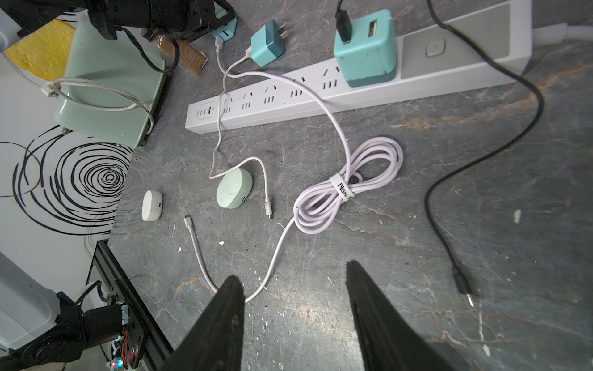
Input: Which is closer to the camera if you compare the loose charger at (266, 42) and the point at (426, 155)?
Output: The point at (426, 155).
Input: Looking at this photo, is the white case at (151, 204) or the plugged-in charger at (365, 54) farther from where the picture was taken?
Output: The white case.
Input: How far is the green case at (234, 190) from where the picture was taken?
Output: 29.9 cm.
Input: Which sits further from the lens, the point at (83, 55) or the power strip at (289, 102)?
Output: The point at (83, 55).
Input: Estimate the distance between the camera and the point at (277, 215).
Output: 27.9 cm.
